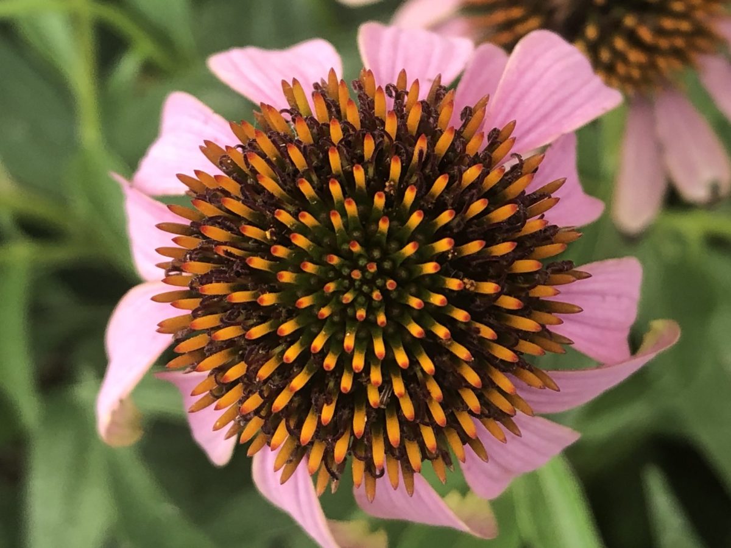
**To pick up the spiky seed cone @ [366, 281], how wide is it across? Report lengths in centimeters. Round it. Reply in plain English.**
The width across the spiky seed cone @ [366, 281] works out to 4 centimeters.

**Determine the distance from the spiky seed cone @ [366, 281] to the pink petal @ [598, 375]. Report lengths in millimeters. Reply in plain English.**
Measured point to point, the spiky seed cone @ [366, 281] and the pink petal @ [598, 375] are 21 millimeters apart.

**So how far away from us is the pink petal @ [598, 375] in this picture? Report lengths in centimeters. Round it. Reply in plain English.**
The estimated depth of the pink petal @ [598, 375] from the camera is 10 centimeters.

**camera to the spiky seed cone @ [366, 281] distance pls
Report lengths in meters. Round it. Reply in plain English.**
The spiky seed cone @ [366, 281] appears at a camera distance of 0.10 meters.

